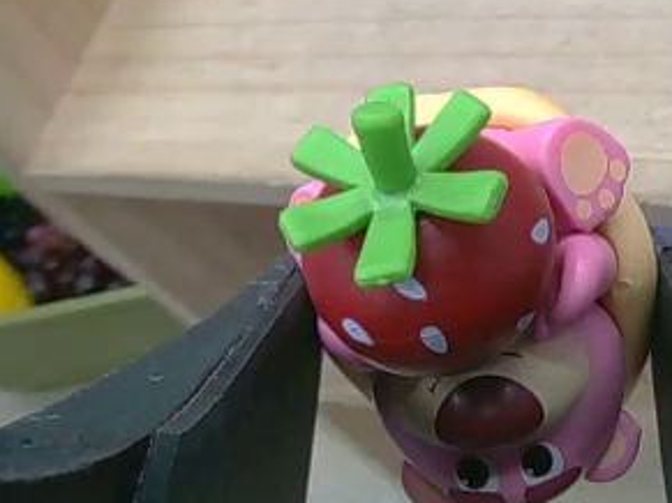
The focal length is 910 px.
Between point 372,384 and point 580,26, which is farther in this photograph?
point 580,26

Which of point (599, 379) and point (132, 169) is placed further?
point (132, 169)

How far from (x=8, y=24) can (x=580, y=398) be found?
10.06 inches

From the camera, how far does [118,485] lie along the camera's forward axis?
0.07 meters

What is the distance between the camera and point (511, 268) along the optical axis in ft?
0.36

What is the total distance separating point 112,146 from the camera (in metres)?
0.32

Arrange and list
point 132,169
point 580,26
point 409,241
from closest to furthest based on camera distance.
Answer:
point 409,241, point 580,26, point 132,169

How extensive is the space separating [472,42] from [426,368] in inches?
7.11

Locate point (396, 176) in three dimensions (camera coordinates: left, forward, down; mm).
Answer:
(-7, 105, -9)

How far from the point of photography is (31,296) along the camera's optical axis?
2.624ft

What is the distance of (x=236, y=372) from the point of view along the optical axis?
0.10 meters

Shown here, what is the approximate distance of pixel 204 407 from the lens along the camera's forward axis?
0.296 ft

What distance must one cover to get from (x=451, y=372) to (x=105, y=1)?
274mm

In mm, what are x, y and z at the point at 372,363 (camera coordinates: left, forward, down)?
(-5, 121, 14)

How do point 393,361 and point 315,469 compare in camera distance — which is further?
point 315,469

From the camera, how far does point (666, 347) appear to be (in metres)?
0.13

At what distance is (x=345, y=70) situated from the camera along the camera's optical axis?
0.29m

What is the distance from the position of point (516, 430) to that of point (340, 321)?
0.03m

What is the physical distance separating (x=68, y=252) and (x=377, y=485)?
0.32 meters

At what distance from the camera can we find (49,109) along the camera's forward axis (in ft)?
1.09

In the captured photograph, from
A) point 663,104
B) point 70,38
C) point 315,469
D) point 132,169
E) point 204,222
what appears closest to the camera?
point 663,104

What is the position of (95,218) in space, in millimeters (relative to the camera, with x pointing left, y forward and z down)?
(88, 358, -13)

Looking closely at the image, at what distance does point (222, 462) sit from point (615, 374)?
0.06m
